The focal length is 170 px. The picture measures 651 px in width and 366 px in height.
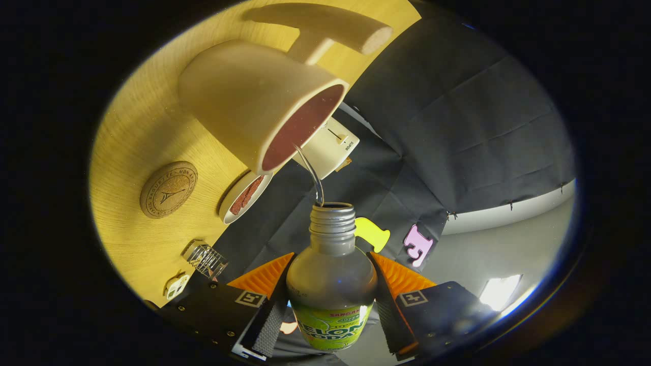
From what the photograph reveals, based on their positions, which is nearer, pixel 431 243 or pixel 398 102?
pixel 398 102

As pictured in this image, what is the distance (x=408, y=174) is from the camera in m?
1.119

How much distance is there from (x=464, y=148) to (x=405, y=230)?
78.4 cm

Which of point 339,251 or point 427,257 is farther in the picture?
point 427,257

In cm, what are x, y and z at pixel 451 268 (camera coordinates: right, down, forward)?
(165.1, 123.2, 155.3)

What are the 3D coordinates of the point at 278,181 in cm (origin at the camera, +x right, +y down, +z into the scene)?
(-22.4, -4.2, 70.9)

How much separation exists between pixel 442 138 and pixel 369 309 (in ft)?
3.938

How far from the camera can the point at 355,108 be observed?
98.9 centimetres

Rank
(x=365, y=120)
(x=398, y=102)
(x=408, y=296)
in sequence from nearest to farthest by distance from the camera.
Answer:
(x=408, y=296) < (x=398, y=102) < (x=365, y=120)

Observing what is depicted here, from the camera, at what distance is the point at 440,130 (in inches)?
34.03

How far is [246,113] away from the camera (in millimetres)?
55

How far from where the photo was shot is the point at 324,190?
0.805m

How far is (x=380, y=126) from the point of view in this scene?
1047mm

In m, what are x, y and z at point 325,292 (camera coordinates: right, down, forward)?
(-0.003, 0.071, 0.082)

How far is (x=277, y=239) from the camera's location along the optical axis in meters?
0.660

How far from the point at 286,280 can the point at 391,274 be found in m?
0.074

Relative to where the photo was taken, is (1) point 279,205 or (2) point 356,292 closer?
(2) point 356,292

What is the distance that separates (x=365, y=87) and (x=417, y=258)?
142.4cm

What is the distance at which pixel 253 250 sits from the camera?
60.6 centimetres

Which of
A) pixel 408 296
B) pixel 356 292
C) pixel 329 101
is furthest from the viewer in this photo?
pixel 329 101

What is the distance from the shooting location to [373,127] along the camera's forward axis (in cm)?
106.6

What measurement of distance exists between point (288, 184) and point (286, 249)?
32.8 centimetres

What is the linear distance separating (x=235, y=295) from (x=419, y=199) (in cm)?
128.2
